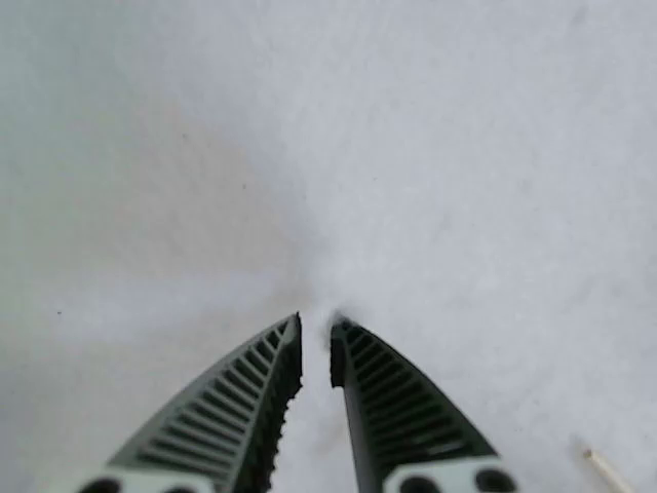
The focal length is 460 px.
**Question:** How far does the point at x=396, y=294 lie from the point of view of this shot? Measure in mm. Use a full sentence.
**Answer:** In camera coordinates, the point at x=396, y=294 has a depth of 141 mm.

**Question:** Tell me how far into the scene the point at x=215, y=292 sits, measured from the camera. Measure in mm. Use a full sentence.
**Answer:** The camera sees the point at x=215, y=292 at a depth of 139 mm.

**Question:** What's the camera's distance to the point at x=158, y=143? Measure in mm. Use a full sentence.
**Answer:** The distance from the camera to the point at x=158, y=143 comes out to 134 mm.

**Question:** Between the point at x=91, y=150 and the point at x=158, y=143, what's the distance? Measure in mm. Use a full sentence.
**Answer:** In the real scene, the point at x=91, y=150 and the point at x=158, y=143 are separated by 19 mm, point to point.

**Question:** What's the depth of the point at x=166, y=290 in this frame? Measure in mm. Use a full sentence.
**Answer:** From where the picture was taken, the point at x=166, y=290 is about 139 mm away.

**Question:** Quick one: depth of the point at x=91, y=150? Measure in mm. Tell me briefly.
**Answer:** The depth at the point at x=91, y=150 is 134 mm.

